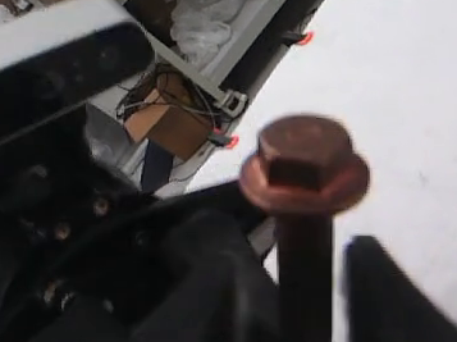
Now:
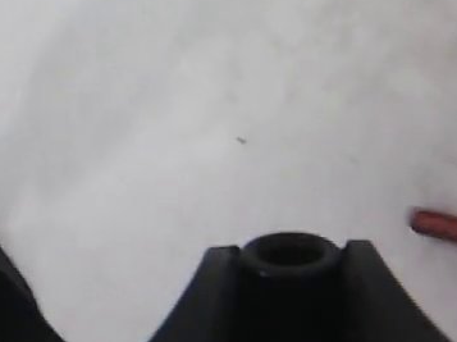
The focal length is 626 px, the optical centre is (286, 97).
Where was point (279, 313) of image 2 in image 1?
moved
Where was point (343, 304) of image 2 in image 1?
on the gripper
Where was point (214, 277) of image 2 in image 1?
on the gripper
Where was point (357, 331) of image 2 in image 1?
on the gripper
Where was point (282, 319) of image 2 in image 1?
moved
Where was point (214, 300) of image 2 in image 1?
on the gripper
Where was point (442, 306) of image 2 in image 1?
out of view
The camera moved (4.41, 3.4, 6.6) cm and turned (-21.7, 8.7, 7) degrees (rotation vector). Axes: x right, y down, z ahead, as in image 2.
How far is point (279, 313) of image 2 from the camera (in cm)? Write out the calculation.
Same point in image 1: it moved, so can't triangulate
Depth by eye ≈ 10.1 cm
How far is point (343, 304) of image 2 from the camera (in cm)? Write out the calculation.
Same point in image 1: it moves with the camera, so can't triangulate
Depth by eye ≈ 10.0 cm
